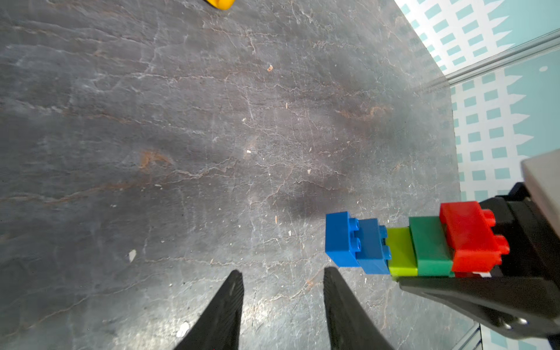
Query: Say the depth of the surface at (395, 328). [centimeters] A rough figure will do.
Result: About 29 cm
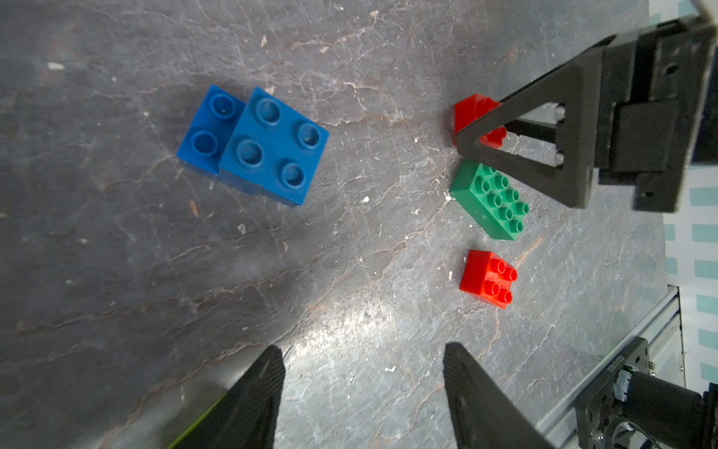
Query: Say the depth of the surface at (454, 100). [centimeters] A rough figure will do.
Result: About 20 cm
